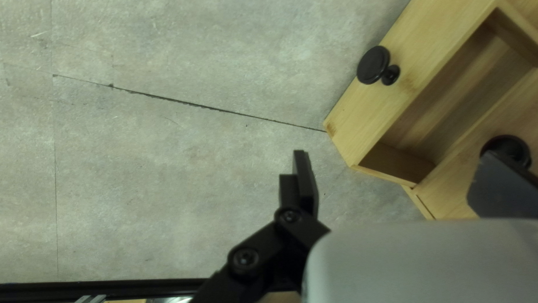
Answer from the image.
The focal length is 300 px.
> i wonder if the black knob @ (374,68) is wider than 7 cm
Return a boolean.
false
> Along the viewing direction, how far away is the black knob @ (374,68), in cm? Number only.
22.8
